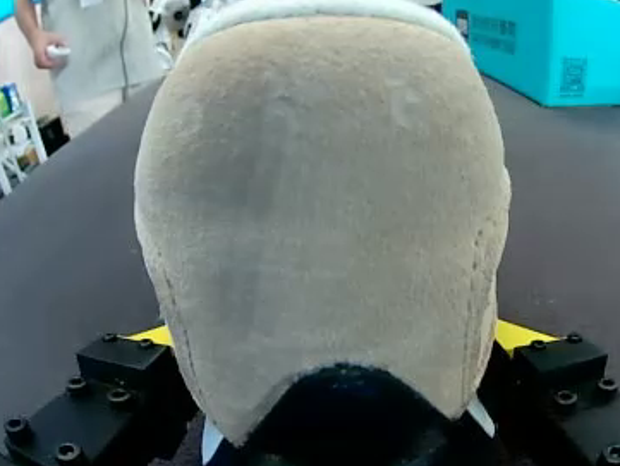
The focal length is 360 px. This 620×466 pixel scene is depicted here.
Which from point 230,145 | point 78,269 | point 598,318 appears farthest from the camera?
point 78,269

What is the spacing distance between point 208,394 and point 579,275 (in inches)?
6.58

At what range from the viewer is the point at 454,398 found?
0.065m

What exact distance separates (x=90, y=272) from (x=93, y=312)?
3.8cm

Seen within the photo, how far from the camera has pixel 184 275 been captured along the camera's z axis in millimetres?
60

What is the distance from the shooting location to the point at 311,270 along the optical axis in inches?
2.16

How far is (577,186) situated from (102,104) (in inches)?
42.13

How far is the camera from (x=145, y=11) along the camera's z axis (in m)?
0.884

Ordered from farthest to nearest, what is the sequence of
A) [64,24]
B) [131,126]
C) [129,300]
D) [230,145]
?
[64,24] → [131,126] → [129,300] → [230,145]

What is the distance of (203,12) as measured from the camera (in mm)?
2731

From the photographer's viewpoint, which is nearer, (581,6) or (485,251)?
(485,251)

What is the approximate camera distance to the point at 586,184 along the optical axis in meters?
0.198

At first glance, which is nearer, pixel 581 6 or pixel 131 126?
pixel 581 6

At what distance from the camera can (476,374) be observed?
67 mm

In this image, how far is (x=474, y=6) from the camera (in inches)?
17.00

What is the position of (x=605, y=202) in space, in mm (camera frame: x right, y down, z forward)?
(193, -14, 179)

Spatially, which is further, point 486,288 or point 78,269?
point 78,269

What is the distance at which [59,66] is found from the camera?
0.724 meters

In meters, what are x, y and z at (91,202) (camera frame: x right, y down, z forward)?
(-0.191, -0.021, 0.273)

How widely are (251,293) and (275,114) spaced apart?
28 mm

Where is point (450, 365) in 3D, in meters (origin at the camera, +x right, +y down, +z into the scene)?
(0.026, 0.026, 0.062)

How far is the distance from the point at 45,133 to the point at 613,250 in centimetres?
290.1

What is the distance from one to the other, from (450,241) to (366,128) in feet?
0.076
